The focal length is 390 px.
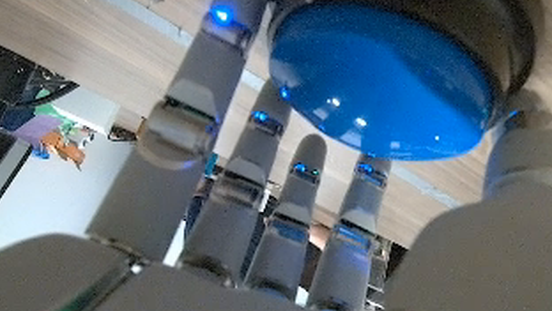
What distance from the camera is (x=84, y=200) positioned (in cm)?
205.6

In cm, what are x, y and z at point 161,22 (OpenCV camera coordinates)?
(-5.6, -6.2, 22.0)

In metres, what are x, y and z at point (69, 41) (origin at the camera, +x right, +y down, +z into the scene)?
(-0.145, -0.074, 0.323)

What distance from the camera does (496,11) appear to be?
0.091 metres

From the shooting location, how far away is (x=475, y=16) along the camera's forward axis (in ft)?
0.295

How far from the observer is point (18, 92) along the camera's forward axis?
0.495m

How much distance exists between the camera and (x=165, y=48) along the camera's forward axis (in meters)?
0.250

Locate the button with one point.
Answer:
(390, 48)

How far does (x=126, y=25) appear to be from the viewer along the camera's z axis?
246 millimetres

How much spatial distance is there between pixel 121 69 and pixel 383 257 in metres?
0.495

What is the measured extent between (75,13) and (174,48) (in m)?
0.066

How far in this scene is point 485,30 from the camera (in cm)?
9.0

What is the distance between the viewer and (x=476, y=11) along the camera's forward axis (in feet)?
0.295
